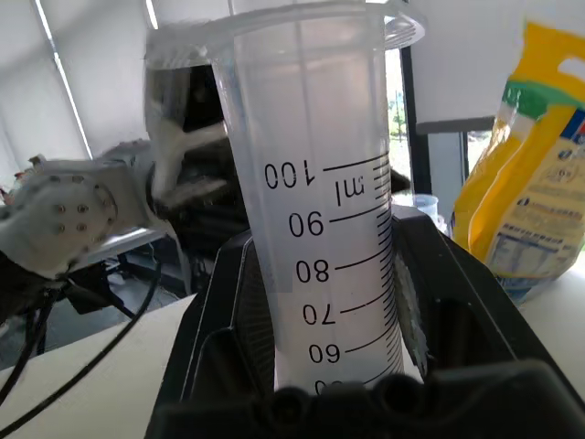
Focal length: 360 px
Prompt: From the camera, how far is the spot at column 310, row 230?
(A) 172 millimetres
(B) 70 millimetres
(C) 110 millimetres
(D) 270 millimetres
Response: (B) 70 millimetres

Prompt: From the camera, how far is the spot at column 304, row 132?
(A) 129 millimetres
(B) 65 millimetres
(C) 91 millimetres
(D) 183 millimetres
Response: (B) 65 millimetres

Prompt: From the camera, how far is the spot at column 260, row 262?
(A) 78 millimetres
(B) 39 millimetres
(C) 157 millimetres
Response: (A) 78 millimetres

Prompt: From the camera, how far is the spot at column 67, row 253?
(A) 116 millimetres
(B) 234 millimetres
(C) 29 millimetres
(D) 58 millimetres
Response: (B) 234 millimetres

